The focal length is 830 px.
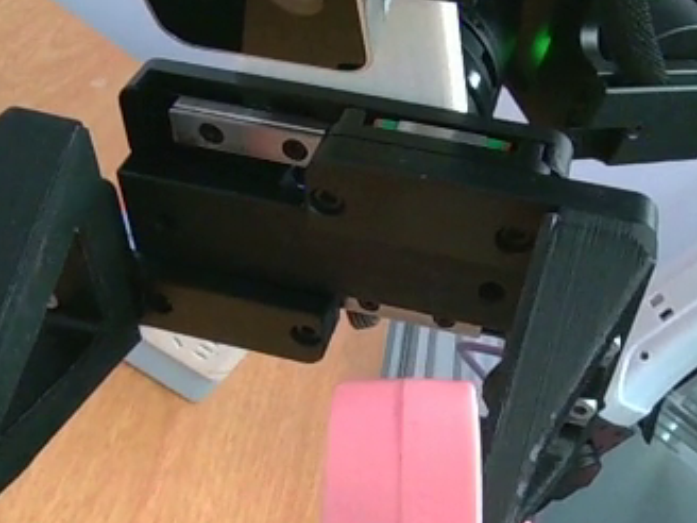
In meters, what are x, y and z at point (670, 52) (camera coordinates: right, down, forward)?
(0.099, -0.064, 0.251)

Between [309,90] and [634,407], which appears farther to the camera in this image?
[634,407]

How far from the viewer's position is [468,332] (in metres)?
0.205

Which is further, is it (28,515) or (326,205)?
(28,515)

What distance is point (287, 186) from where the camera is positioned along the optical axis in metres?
0.192

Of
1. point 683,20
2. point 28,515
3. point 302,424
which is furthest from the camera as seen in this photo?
point 302,424

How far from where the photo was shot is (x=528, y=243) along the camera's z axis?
0.169m

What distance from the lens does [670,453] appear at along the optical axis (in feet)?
2.925

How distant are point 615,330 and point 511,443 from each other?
0.031 meters

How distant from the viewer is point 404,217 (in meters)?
0.174

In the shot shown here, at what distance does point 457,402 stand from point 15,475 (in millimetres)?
111

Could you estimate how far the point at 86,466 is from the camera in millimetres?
428

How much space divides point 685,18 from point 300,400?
0.381 meters

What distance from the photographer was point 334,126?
17.6 centimetres

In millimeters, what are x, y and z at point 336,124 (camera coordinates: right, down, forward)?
(-2, -29, 177)

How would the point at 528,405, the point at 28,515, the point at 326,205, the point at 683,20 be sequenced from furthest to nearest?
the point at 28,515 > the point at 683,20 > the point at 326,205 > the point at 528,405

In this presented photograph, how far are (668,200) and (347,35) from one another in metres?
0.705

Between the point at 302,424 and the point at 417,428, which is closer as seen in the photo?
the point at 417,428

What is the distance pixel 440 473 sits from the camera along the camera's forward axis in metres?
0.085

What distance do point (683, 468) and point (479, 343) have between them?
34.1cm

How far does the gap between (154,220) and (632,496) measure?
690 mm

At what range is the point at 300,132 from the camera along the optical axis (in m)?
0.183

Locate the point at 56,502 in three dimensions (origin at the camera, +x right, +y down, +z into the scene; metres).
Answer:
(-0.141, 0.117, 0.405)
